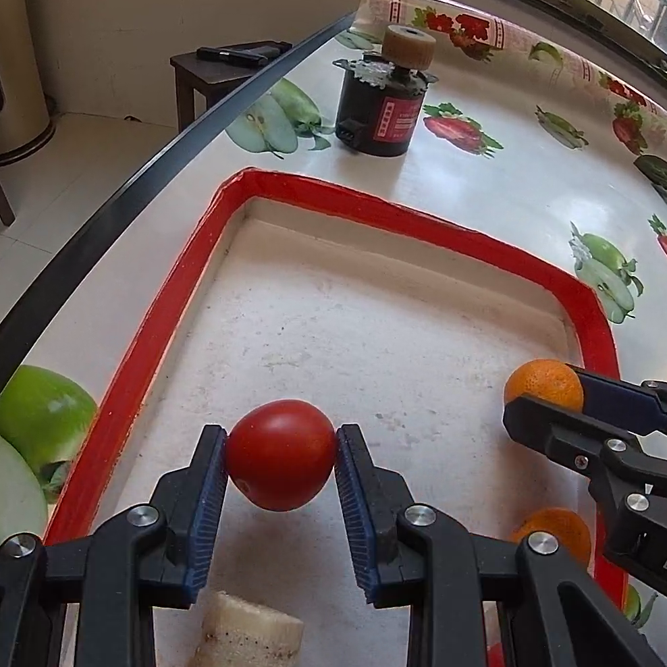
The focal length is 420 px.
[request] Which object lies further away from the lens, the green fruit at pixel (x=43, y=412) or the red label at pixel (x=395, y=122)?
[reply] the red label
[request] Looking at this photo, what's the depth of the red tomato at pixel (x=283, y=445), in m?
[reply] It's about 0.106 metres away.
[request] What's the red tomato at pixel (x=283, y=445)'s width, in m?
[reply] About 0.031 metres.
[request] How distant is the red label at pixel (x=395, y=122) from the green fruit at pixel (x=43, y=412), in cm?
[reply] It's about 25.9 centimetres.
